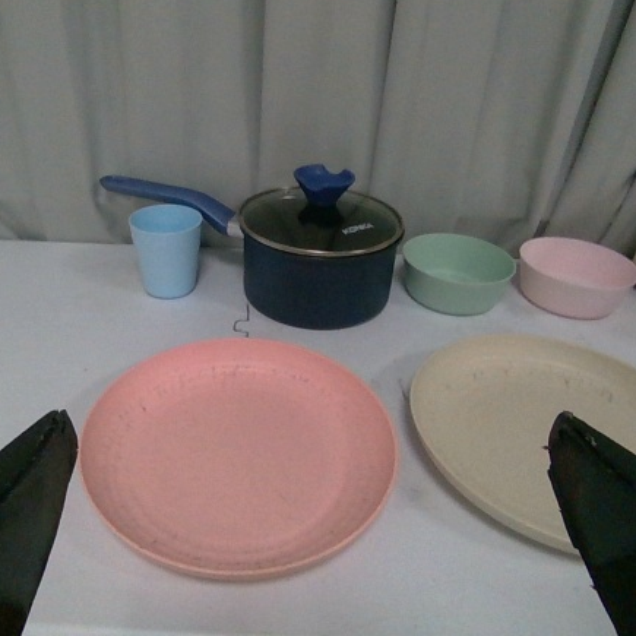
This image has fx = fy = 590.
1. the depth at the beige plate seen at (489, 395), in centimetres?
49.6
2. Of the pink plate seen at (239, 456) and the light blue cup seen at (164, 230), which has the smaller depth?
pink plate
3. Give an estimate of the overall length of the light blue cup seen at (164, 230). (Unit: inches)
4.0
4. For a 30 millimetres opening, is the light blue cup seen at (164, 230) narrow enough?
No.
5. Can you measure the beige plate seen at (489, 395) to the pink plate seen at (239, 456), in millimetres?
224
